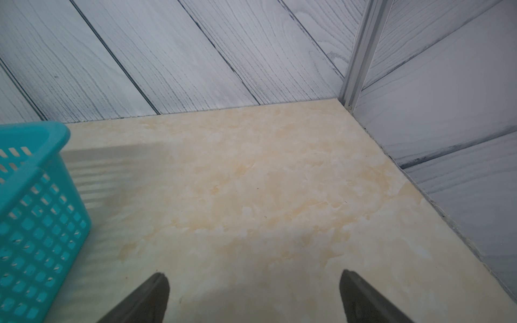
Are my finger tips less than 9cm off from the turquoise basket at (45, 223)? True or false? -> False
